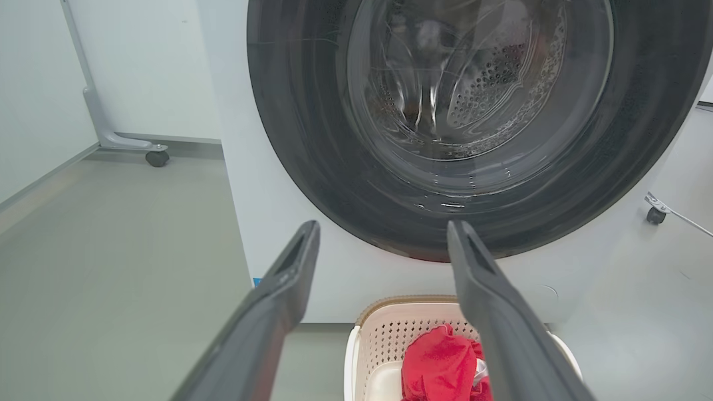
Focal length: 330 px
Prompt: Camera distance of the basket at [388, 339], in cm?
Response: 51.9 cm or so.

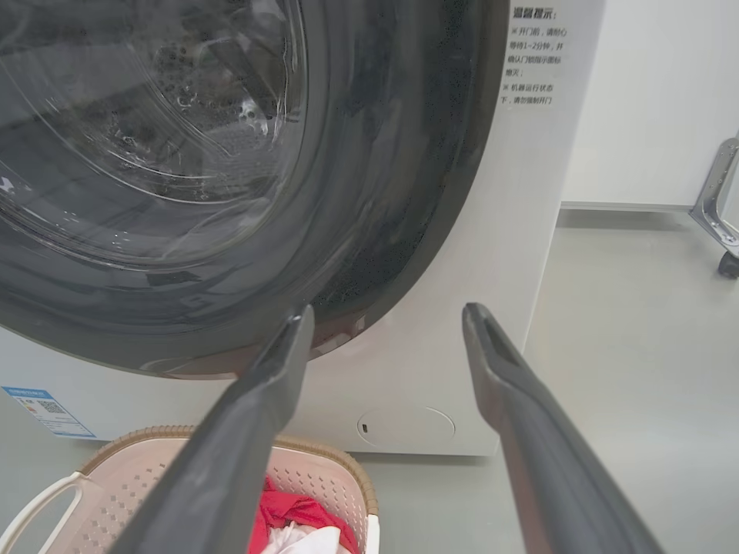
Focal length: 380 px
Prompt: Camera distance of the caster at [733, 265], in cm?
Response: 71.8 cm or so.

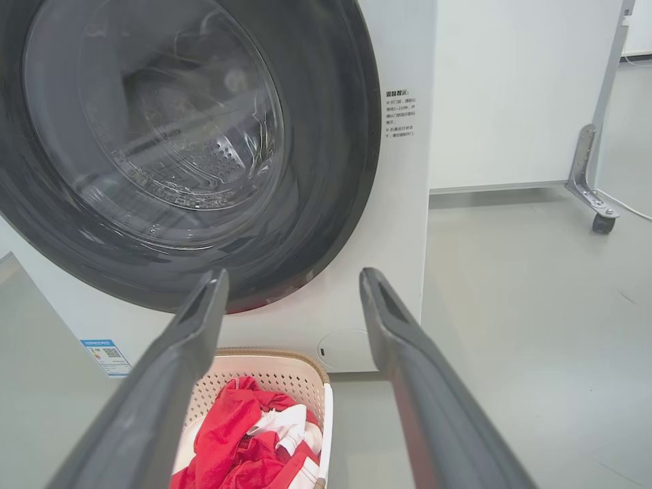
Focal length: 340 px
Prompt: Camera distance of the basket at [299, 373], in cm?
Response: 47.9 cm or so.

